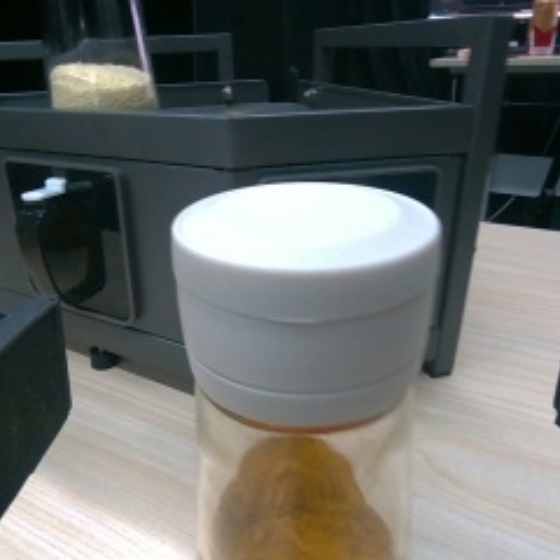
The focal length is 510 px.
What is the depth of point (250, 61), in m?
1.78
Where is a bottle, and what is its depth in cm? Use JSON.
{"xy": [306, 257], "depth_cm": 8.4}
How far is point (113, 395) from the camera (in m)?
0.26
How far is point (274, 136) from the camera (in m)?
0.19
